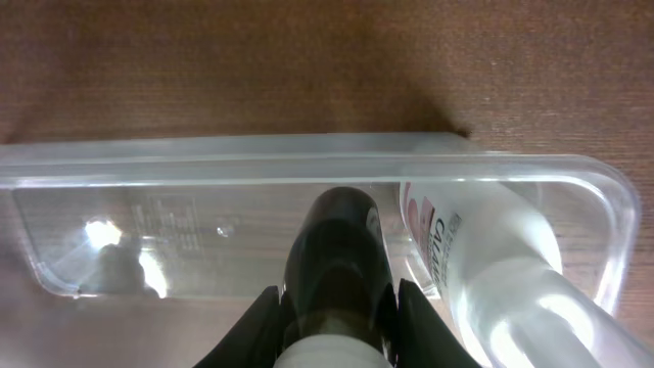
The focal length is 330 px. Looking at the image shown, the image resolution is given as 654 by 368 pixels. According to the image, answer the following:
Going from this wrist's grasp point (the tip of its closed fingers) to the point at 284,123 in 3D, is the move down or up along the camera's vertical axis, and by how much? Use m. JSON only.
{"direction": "up", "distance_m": 0.069}

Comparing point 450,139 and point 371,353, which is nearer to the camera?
point 371,353

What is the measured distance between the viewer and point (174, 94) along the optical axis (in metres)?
0.19

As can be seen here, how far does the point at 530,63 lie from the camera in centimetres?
17.1

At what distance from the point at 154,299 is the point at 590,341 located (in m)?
0.25

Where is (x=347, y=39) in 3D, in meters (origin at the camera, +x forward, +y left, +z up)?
(0.173, -0.012, 0.075)

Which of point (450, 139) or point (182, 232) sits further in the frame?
point (182, 232)

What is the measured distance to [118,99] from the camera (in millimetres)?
192

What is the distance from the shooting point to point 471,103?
0.587 ft

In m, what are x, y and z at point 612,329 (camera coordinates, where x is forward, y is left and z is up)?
(0.075, -0.066, -0.034)

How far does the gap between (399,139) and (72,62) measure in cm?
19.1

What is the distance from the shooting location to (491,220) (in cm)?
9.8

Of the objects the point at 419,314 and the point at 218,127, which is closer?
the point at 419,314

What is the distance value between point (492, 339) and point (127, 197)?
0.21 metres

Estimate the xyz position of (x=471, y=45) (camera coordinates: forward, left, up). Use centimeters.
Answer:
(17.0, -7.6, 7.1)

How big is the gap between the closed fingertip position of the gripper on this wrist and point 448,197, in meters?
0.06

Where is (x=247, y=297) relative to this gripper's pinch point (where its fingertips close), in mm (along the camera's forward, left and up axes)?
(137, 53, -46)

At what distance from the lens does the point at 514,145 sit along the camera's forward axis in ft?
0.61

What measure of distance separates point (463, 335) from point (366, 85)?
12.9 cm

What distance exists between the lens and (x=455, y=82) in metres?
0.18

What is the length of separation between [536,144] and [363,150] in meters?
0.10

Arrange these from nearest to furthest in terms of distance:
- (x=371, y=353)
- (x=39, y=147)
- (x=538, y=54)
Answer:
(x=371, y=353), (x=538, y=54), (x=39, y=147)

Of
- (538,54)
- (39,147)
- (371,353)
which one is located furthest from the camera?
(39,147)

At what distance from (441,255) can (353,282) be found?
4.4cm

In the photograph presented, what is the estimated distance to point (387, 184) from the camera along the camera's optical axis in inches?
7.78

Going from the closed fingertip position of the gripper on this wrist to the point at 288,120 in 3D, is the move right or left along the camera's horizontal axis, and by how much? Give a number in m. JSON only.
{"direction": "left", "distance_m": 0.020}

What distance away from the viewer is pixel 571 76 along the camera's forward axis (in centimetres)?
17.1
